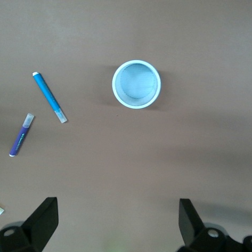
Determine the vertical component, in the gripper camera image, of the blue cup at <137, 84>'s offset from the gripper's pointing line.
Up by 12.4 centimeters
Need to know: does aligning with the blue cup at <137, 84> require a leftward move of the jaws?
No
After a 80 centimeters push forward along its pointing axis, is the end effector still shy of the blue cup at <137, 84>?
No
